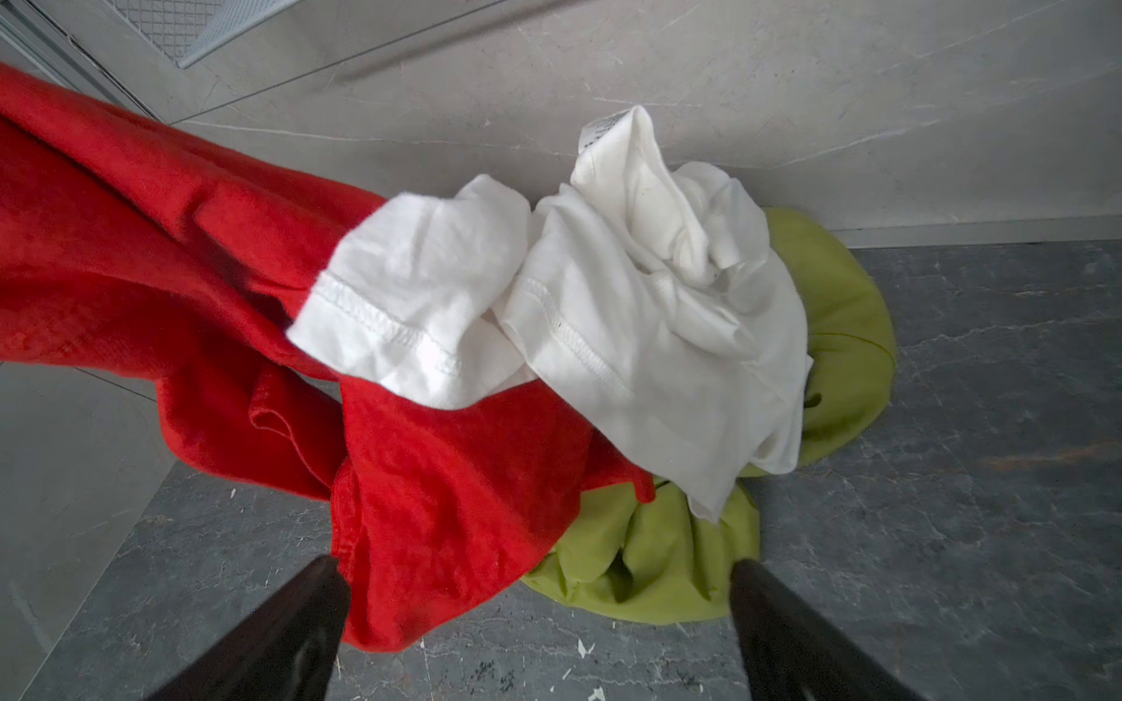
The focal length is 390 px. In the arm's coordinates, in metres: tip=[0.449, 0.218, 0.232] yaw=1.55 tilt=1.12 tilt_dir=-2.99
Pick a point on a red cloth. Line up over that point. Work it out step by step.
Red cloth: at (169, 242)
Going straight down, the gripper lands at: (635, 618)
Offset right in the picture ≈ -0.097 m
Offset up in the picture ≈ 0.082 m
Picture right, in the arm's axes = (cos(yaw), sin(yaw)) = (cos(1.55), sin(1.55)) = (0.021, 1.000)
Picture up, in the arm's axes = (-sin(yaw), cos(yaw)) = (-1.000, 0.021)
Move = offset right × picture right + offset up × picture up = -0.097 × (0.021, 1.000) + 0.082 × (-1.000, 0.021) = (-0.084, -0.095) m
Target = tip + move = (0.449, 0.218) + (-0.084, -0.095) = (0.365, 0.123) m
Length of the move = √((-0.084)² + (-0.095)²) = 0.127 m
Lined up before moving (within 0.02 m)? 0.127 ≥ 0.02, so no
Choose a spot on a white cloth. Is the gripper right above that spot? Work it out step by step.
White cloth: at (625, 351)
Going straight down, the gripper lands at: (635, 618)
Offset right in the picture ≈ 0.028 m (measured in the arm's xy plane; from this camera angle, the point appears left of the landing spot)
Offset up in the picture ≈ 0.069 m
Picture right, in the arm's axes = (cos(yaw), sin(yaw)) = (cos(1.55), sin(1.55)) = (0.021, 1.000)
Picture up, in the arm's axes = (-sin(yaw), cos(yaw)) = (-1.000, 0.021)
Move = offset right × picture right + offset up × picture up = 0.028 × (0.021, 1.000) + 0.069 × (-1.000, 0.021) = (-0.068, 0.029) m
Target = tip + move = (0.449, 0.218) + (-0.068, 0.029) = (0.381, 0.247) m
Length of the move = √((-0.068)² + 0.029²) = 0.074 m
Lined up (within 0.02 m)? 0.074 ≥ 0.02, so no
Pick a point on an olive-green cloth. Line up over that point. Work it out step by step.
Olive-green cloth: at (640, 563)
Going straight down, the gripper lands at: (635, 618)
Offset right in the picture ≈ 0.007 m
Offset up in the picture ≈ 0.026 m
Picture right, in the arm's axes = (cos(yaw), sin(yaw)) = (cos(1.55), sin(1.55)) = (0.021, 1.000)
Picture up, in the arm's axes = (-sin(yaw), cos(yaw)) = (-1.000, 0.021)
Move = offset right × picture right + offset up × picture up = 0.007 × (0.021, 1.000) + 0.026 × (-1.000, 0.021) = (-0.026, 0.008) m
Target = tip + move = (0.449, 0.218) + (-0.026, 0.008) = (0.423, 0.226) m
Length of the move = √((-0.026)² + 0.008²) = 0.027 m
Lined up before moving (within 0.02 m)? 0.027 ≥ 0.02, so no
